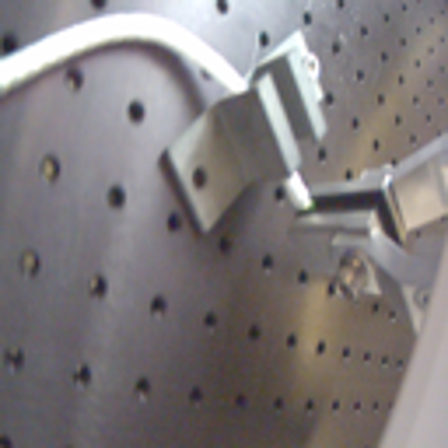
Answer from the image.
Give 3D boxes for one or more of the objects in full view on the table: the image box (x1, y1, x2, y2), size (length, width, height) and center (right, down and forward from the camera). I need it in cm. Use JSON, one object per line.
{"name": "metal bracket", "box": [164, 35, 326, 231], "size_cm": [8.4, 3.0, 2.9], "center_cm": [1.8, -3.3, 14.7]}

